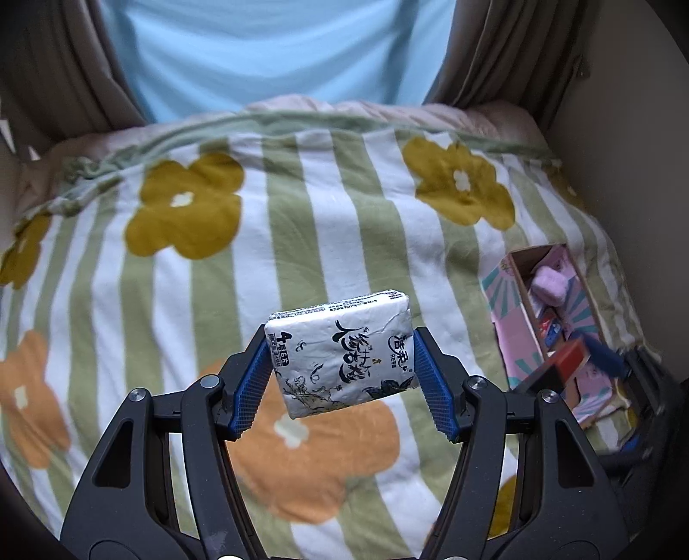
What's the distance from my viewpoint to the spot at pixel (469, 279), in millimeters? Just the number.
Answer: 440
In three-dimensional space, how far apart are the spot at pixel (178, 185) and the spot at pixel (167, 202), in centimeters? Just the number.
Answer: 4.5
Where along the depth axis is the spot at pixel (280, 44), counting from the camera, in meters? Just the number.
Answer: 0.606
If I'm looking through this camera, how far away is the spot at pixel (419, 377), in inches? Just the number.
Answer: 4.1
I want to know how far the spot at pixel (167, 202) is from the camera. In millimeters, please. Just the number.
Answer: 416
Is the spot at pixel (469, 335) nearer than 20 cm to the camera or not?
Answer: No
